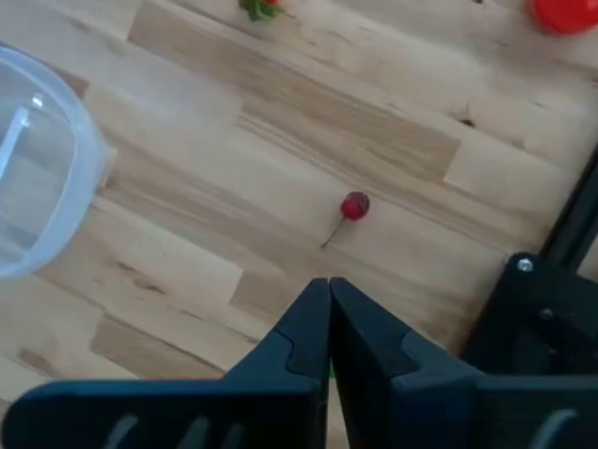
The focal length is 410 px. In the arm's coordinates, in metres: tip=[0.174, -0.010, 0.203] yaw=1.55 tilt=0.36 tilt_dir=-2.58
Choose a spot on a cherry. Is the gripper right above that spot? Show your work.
Cherry: pixel (353, 207)
Spot straight below the gripper: (360, 234)
Gap right in the image ≈ -0.005 m
Gap up in the image ≈ 0.022 m
Image right, in the arm's axes = (cos(yaw), sin(yaw)) = (cos(1.55), sin(1.55)) = (0.021, 1.000)
Image up, in the arm's axes = (-sin(yaw), cos(yaw)) = (-1.000, 0.021)
Move = gap right × image right + gap up × image up = -0.005 × (0.021, 1.000) + 0.022 × (-1.000, 0.021) = (-0.022, -0.005) m
New position = tip + move = (0.174, -0.010) + (-0.022, -0.005) = (0.152, -0.015) m
Distance to move = √((-0.022)² + (-0.005)²) = 0.023 m
Lined up (within 0.02 m)? 0.023 ≥ 0.02, so no
